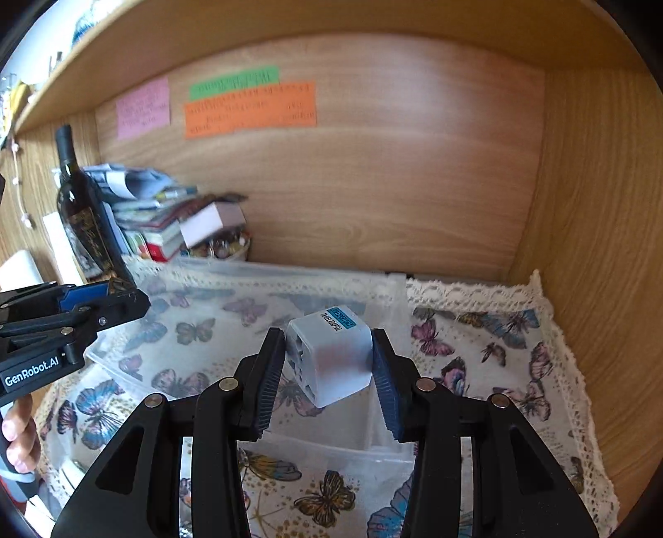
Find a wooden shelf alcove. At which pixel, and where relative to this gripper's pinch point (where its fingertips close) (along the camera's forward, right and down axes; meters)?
(373, 186), offset (0.191, 0.061, -0.153)

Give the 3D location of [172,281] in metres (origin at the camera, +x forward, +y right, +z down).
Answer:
(0.312, -0.214, 0.009)

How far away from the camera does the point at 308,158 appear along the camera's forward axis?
31.3 centimetres

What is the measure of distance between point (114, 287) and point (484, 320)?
370 mm

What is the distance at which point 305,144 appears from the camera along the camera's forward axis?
0.991ft

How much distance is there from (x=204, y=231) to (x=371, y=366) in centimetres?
29.2

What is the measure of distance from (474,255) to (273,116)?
1.144 feet

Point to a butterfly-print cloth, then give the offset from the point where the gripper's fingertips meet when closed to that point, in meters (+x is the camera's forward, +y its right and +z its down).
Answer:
(476,352), offset (0.098, 0.158, 0.045)

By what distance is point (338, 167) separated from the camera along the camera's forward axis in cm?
31.3

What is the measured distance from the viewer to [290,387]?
0.691 ft

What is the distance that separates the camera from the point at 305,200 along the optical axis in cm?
34.8

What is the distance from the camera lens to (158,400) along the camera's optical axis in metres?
0.060

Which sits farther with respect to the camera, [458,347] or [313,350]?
[458,347]

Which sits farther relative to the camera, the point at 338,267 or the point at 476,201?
the point at 338,267

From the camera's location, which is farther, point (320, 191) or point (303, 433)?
point (320, 191)

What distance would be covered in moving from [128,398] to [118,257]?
21.0cm

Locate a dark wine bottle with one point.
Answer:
(78, 206)

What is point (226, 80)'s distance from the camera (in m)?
0.255

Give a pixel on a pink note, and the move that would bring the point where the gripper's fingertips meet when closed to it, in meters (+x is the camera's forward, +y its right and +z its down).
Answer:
(143, 108), offset (0.150, -0.310, -0.319)

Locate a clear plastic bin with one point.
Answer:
(257, 285)

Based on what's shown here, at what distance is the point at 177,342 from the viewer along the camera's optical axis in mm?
247

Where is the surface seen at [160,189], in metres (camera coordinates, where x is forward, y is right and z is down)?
(0.325, -0.260, -0.134)

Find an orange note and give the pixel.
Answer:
[250,110]
